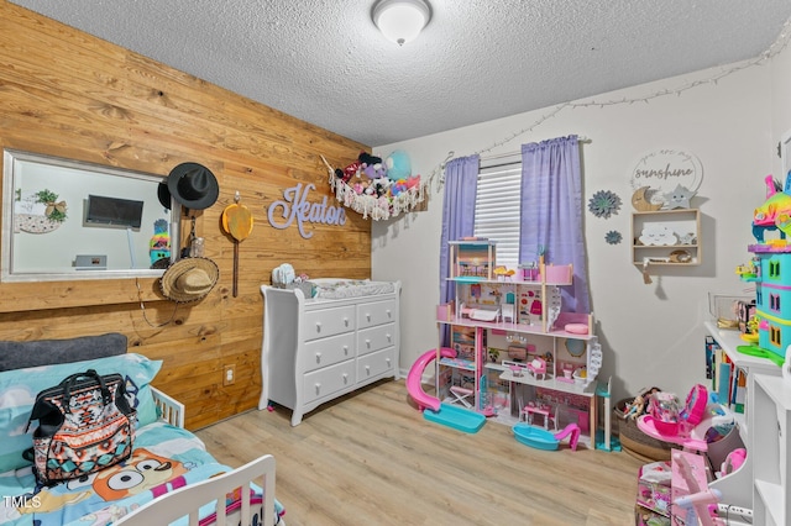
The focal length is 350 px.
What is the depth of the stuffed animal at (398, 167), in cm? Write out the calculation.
Edges: (398, 149), (398, 180)
Actual span ≈ 31.1 cm
Span in pixels = 180 - 149 = 31 px
Depth = focal length * actual span / span in pixels = 350 * 31.1 / 31 = 351.1 cm
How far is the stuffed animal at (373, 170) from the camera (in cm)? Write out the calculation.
Edges: (363, 173), (385, 167)
Actual span ≈ 23.6 cm
Span in pixels = sqrt((385 - 363)^2 + (173 - 167)^2) = 23 px
Depth = focal length * actual span / span in pixels = 350 * 23.6 / 23 = 359.1 cm
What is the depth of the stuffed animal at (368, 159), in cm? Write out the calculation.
Edges: (358, 156), (382, 162)
Actual span ≈ 25.5 cm
Span in pixels = sqrt((382 - 358)^2 + (162 - 156)^2) = 25 px
Depth = focal length * actual span / span in pixels = 350 * 25.5 / 25 = 357.0 cm
